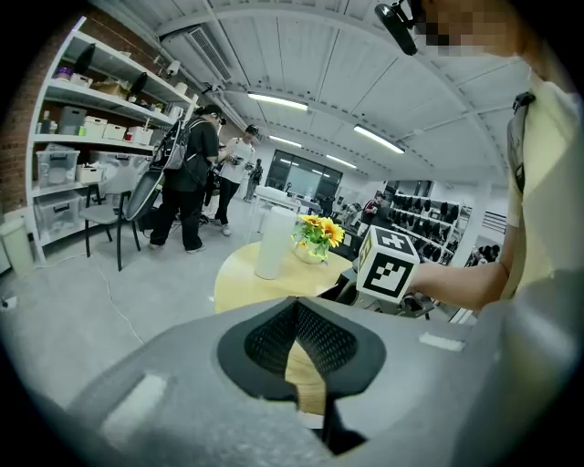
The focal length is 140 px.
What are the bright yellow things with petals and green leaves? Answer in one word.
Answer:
Flowers
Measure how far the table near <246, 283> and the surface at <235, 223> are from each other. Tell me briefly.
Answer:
They're about 2.51 m apart.
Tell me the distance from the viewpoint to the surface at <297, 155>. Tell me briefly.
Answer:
Estimated at 4.85 m.
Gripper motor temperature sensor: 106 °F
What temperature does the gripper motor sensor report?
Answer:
106 °F
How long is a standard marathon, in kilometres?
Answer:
About 42.2 kilometres
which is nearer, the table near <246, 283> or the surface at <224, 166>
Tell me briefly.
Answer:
The closer one is the table near <246, 283>.
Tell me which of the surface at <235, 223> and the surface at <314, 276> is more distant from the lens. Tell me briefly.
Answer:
The surface at <235, 223> lies farther out.
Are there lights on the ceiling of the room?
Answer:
Yes, there are.
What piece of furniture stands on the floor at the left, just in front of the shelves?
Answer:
A chair
